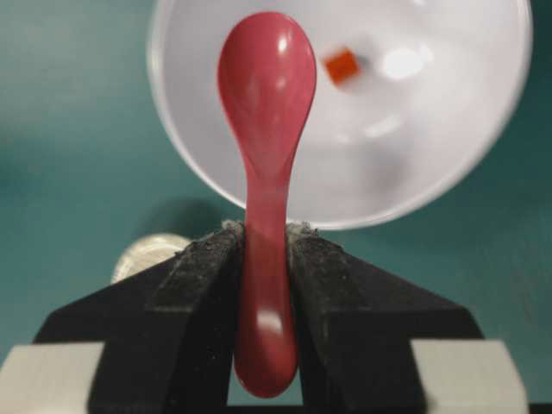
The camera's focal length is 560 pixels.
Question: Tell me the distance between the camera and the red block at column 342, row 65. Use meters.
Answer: 0.276 m

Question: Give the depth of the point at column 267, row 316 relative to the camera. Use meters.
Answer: 0.144 m

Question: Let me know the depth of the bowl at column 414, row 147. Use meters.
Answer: 0.262 m

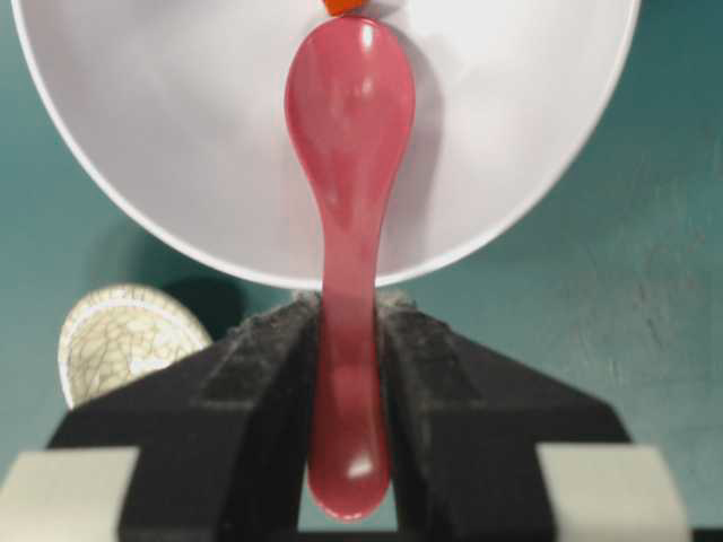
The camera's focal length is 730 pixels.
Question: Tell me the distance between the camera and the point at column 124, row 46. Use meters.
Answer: 0.205 m

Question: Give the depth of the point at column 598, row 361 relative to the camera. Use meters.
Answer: 0.260 m

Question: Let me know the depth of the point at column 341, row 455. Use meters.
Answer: 0.151 m

